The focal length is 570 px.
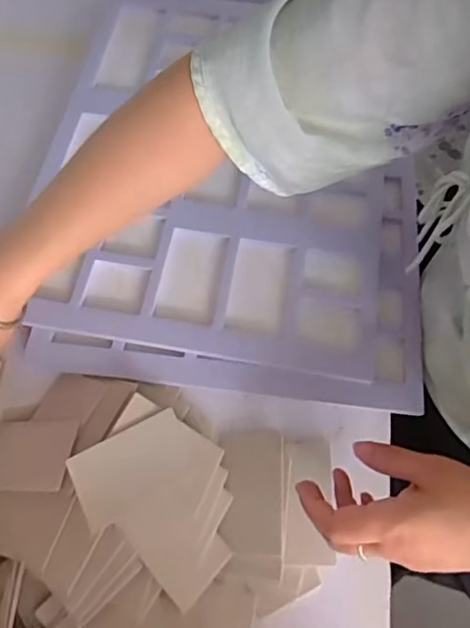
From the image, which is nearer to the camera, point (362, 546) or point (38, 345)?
point (362, 546)

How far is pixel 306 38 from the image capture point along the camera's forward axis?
293mm

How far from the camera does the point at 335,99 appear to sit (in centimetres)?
31.8

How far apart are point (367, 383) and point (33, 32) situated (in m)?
0.601

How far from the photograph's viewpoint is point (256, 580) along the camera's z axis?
1.576 feet

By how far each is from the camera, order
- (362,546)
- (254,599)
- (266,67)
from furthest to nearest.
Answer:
(254,599), (362,546), (266,67)

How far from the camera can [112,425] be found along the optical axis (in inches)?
18.76

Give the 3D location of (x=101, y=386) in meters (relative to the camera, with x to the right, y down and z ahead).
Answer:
(-0.114, 0.056, 0.509)

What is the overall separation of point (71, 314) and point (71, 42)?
396mm

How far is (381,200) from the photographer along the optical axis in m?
0.554

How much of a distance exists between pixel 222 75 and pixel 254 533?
348 millimetres

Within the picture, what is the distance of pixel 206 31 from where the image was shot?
62.7 cm

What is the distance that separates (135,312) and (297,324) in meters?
0.147

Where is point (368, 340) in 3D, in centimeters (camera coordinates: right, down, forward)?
(11.9, 1.9, 51.4)

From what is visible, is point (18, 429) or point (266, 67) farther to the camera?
point (18, 429)

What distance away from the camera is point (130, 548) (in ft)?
1.491

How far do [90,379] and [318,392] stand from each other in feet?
0.650

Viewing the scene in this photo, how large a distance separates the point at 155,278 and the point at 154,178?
179mm

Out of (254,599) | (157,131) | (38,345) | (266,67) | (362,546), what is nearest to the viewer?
(266,67)

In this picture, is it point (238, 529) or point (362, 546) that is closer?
point (362, 546)

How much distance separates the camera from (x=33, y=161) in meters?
0.678

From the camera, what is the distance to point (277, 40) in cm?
31.0

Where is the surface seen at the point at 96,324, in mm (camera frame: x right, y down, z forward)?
(-123, 4, 518)
